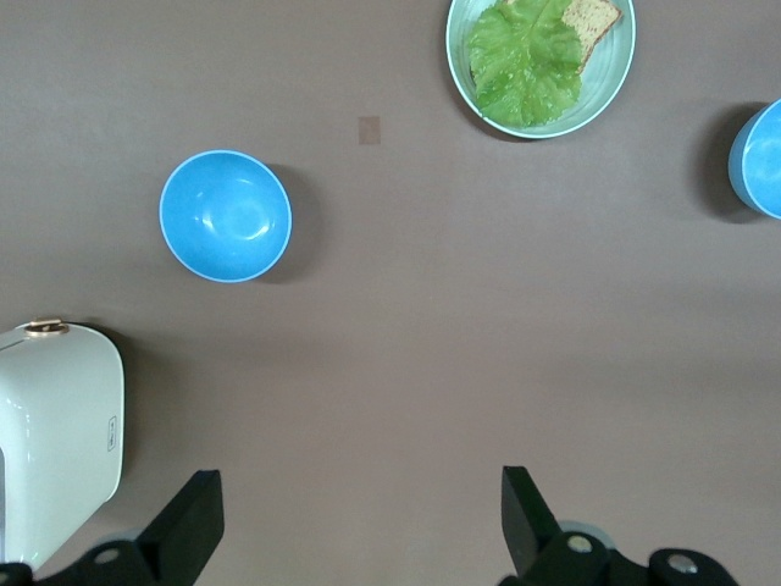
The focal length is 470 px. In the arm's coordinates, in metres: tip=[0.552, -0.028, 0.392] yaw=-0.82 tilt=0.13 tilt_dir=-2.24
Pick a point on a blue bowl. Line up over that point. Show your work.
Blue bowl: pixel (226, 216)
Going straight down, the gripper lands at: (378, 279)
Offset right in the picture ~ -0.169 m
Offset up in the picture ~ 0.077 m
Picture right, in the arm's axes = (cos(yaw), sin(yaw)) = (cos(-0.82), sin(-0.82)) = (0.682, -0.731)
Picture up, in the arm's axes = (-sin(yaw), cos(yaw)) = (0.731, 0.682)
Move = offset right * picture right + offset up * picture up = -0.169 * (0.682, -0.731) + 0.077 * (0.731, 0.682) = (-0.059, 0.176) m
Goal = tip + move = (0.552, -0.028) + (-0.059, 0.176) = (0.493, 0.148) m
Length of the move = sqrt((-0.059)**2 + 0.176**2) = 0.186 m
Already lined up (within 0.02 m)? 0.186 >= 0.02, so no
